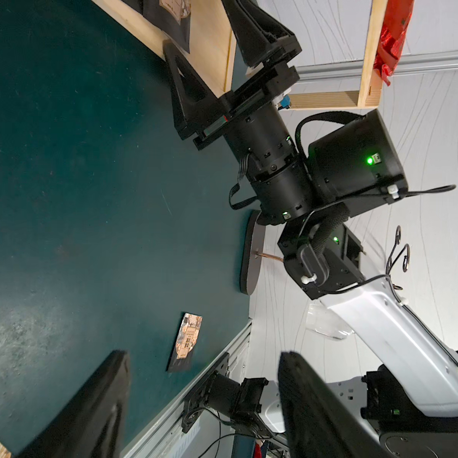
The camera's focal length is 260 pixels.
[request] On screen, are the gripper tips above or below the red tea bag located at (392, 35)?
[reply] below
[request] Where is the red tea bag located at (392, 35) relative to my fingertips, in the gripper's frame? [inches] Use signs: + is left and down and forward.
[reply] [-7.1, -5.0, 9.1]
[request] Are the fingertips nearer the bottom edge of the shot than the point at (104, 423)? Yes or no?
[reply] no
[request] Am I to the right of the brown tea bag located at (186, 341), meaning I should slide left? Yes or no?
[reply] yes
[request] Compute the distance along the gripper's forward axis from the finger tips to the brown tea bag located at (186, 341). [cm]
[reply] 24.7
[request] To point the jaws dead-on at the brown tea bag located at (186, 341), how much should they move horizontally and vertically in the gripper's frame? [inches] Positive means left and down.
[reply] [1.3, 11.4]
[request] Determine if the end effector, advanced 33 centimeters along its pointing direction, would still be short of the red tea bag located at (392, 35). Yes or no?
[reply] no
